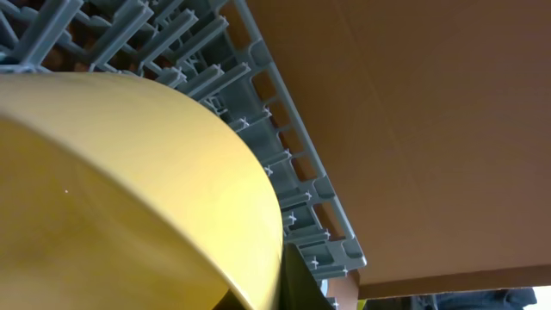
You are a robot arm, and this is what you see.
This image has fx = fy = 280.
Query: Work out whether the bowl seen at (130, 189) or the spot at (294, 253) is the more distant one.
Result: spot at (294, 253)
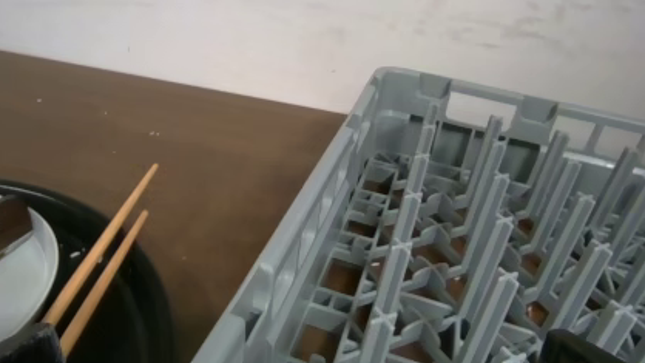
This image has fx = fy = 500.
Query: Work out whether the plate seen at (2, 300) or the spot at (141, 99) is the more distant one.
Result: spot at (141, 99)
